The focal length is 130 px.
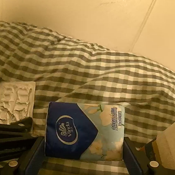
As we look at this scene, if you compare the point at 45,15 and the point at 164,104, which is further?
the point at 45,15

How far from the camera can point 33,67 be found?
0.216 meters

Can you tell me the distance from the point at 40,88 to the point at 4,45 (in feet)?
0.426

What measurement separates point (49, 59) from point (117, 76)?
0.129 m

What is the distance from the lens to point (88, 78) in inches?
8.84

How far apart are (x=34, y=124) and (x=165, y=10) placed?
355 mm

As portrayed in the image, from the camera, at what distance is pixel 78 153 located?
0.093m

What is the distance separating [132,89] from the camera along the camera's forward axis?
215 mm

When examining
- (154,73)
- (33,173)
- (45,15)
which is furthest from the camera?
(45,15)

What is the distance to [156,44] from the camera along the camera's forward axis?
0.917 feet

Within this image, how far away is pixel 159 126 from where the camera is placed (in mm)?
187

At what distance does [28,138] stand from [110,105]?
0.086m

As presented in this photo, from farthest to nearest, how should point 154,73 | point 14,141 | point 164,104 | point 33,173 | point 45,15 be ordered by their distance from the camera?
point 45,15 > point 154,73 > point 164,104 > point 14,141 > point 33,173

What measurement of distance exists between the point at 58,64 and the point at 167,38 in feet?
0.892

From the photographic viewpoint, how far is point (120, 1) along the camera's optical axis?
0.764 ft

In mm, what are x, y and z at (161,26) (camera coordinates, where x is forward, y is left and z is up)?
(245, -179, 156)

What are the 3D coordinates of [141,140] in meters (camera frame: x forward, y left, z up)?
(0.171, -0.085, -0.078)

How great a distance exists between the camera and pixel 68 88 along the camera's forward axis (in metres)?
0.208

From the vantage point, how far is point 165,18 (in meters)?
0.231

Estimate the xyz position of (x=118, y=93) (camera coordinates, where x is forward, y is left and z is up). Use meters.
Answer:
(0.211, -0.052, -0.010)

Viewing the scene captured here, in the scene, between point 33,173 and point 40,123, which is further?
point 40,123

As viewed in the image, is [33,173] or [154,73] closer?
[33,173]
